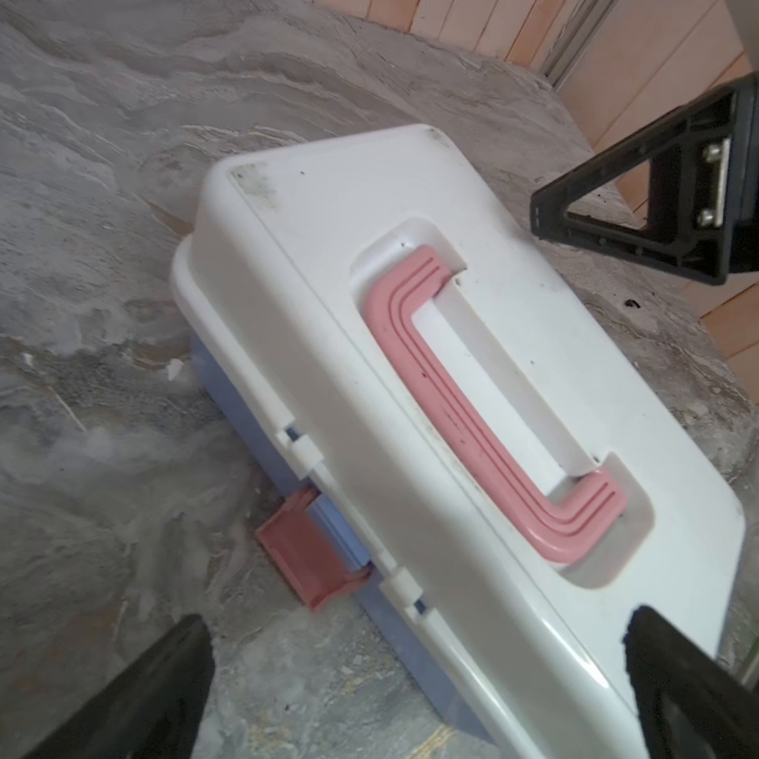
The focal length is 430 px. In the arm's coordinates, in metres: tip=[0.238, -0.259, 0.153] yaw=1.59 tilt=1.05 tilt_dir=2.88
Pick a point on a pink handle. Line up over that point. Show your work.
Pink handle: at (456, 420)
Going straight down, the gripper lands at: (284, 649)
Error right in the image: about 0.028 m
Error up in the image: about 0.065 m
Image right, in the arm's axes = (cos(yaw), sin(yaw)) = (cos(1.59), sin(1.59)) = (-0.019, 1.000)
Image up, in the arm's axes = (-sin(yaw), cos(yaw)) = (-1.000, -0.019)
Move = error right * image right + error up * image up = 0.028 * (-0.019, 1.000) + 0.065 * (-1.000, -0.019) = (-0.066, 0.027) m
Goal = tip + move = (0.238, -0.259) + (-0.066, 0.027) = (0.172, -0.232) m
Distance to move = sqrt((-0.066)^2 + 0.027^2) = 0.071 m
Already lined up (within 0.02 m)? 0.071 >= 0.02, so no
